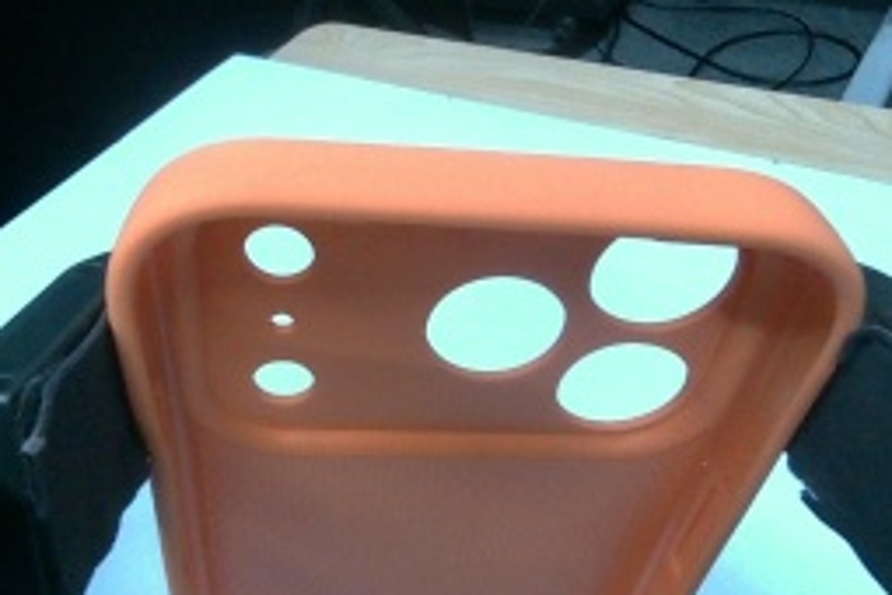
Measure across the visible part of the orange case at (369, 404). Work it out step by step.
Real span ~ 7.0 cm
Opposite edges: (134, 404), (806, 404)
Apparent span = 806 - 134 = 672 px
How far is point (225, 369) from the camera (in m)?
0.087
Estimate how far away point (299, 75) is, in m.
0.553
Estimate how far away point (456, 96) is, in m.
0.529
